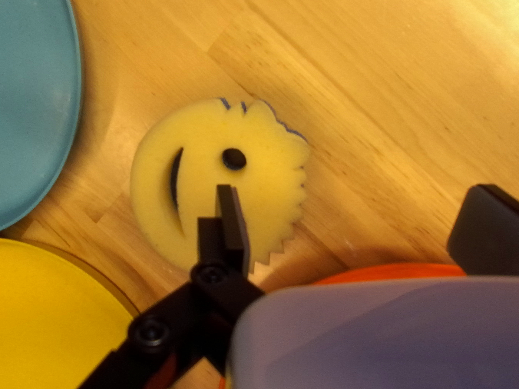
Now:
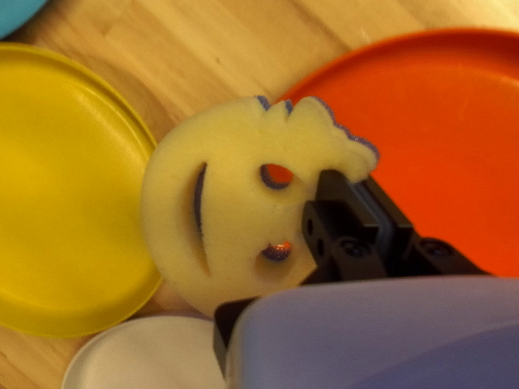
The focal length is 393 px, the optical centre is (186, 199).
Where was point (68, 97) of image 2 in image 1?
[64, 275]
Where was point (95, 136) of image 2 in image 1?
[91, 310]
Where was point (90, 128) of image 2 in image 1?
[86, 303]
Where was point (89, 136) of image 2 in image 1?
[85, 309]
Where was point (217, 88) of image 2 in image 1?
hidden
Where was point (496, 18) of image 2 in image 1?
hidden
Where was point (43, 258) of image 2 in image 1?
out of view
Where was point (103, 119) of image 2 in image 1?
[97, 296]
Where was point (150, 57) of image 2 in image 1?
[141, 245]
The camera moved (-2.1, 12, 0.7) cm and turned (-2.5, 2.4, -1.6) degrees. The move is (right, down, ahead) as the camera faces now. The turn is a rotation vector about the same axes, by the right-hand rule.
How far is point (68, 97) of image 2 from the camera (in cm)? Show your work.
Match in image 1: (64, 275)
Lens distortion: small
With the camera's turn undone = (64, 275) rotated by (2.5, -2.4, 1.6) degrees = (45, 255)
Disparity in y = 255 − 97 = 158 px
Pixels from centre = 255 − 199 = 56 px
Depth = (focal length × move down − pixels from centre × move ahead) ÷ disparity = (393 × 12 − 56 × 0.7) ÷ 158 = (4716 − 39.2) ÷ 158 = 4676.8 ÷ 158 = 29.6 cm
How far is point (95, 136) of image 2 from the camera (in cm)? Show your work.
Match in image 1: (91, 310)
Lens distortion: small
With the camera's turn undone = (91, 310) rotated by (2.5, -2.4, 1.6) degrees = (72, 290)
Disparity in y = 290 − 136 = 154 px
Pixels from centre = 290 − 199 = 91 px
Depth = (focal length × move down − pixels from centre × move ahead) ÷ disparity = (393 × 12 − 91 × 0.7) ÷ 154 = (4716 − 63.7) ÷ 154 = 4652.3 ÷ 154 = 30.2 cm
